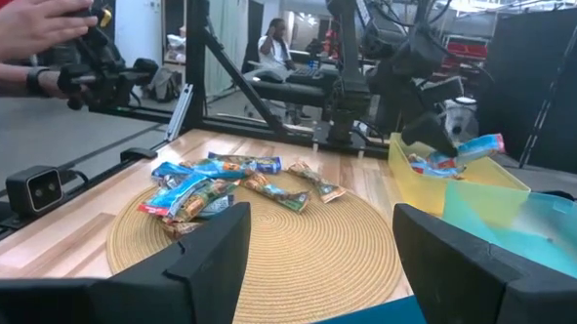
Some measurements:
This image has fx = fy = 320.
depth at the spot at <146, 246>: 34.8 centimeters
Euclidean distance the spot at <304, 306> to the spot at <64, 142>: 289.2 centimeters
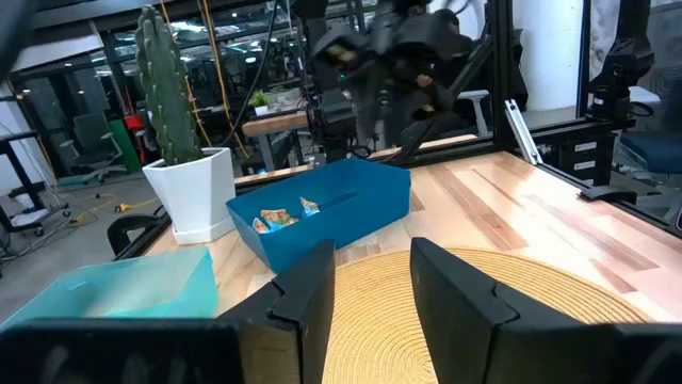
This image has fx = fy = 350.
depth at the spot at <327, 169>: 65.2 centimeters
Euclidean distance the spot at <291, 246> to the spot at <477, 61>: 51.7 centimeters
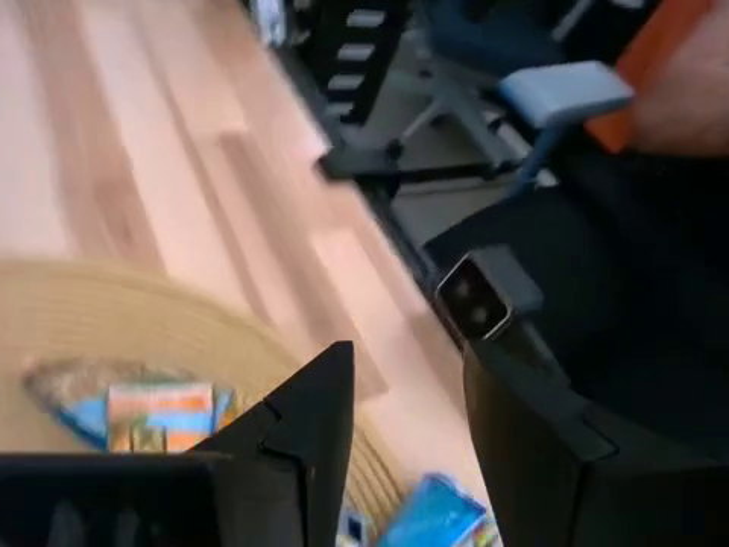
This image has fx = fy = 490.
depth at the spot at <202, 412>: 19.9 centimeters
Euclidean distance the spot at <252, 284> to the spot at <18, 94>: 19.8 centimeters
